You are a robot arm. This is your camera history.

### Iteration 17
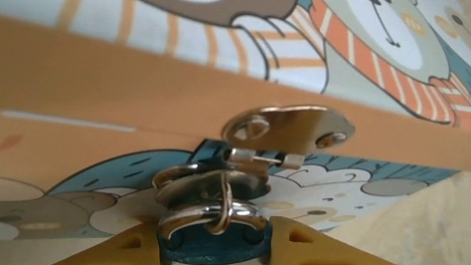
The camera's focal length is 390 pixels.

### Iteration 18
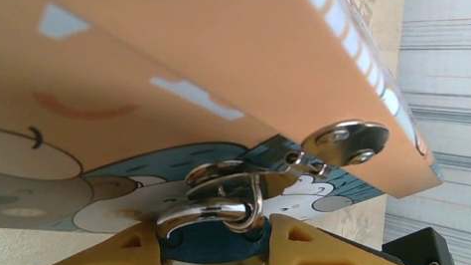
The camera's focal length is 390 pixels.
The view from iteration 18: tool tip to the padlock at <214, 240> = 14 millimetres
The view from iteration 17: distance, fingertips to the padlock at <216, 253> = 16 millimetres
